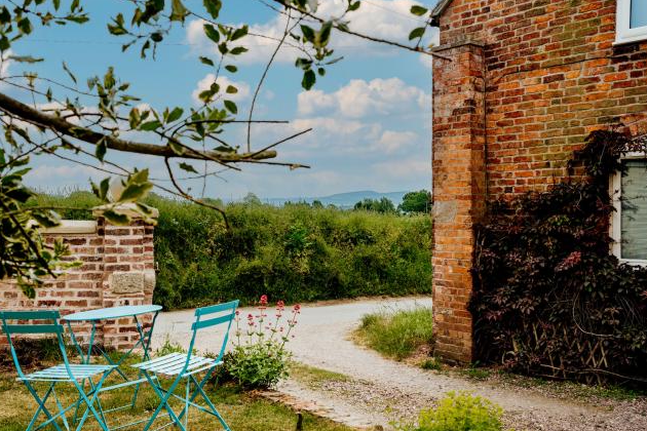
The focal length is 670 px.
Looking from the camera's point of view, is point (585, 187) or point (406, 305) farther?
point (406, 305)

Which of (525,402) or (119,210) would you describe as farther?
(525,402)

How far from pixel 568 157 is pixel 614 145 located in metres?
0.68

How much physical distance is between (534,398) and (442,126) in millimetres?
3648

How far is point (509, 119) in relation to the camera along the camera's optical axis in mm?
8708

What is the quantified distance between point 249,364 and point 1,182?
15.6 ft

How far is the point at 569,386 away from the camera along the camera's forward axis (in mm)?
7753

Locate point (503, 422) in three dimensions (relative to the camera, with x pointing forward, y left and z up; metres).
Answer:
(6.44, -1.73, -1.98)

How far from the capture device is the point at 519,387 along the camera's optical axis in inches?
308

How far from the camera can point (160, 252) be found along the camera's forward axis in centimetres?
1550

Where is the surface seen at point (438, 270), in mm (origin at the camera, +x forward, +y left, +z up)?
(9087, -1548, -744)

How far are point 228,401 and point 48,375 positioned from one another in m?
1.86

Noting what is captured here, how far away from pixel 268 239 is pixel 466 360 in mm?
8799

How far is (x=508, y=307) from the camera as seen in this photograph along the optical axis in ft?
27.2

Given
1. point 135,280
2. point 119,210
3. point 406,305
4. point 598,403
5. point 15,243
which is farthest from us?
point 406,305

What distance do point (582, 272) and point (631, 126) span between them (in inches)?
68.9

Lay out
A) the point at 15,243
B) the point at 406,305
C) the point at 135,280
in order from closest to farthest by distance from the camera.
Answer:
the point at 15,243 → the point at 135,280 → the point at 406,305

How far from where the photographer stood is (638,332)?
290 inches

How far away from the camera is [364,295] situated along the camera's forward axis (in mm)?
17692

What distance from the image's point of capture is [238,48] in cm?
250

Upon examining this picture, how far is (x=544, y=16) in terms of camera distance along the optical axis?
8398mm

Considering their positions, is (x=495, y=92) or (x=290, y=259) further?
(x=290, y=259)

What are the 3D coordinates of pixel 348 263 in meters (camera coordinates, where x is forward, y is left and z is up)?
(17.49, -0.65, -1.25)
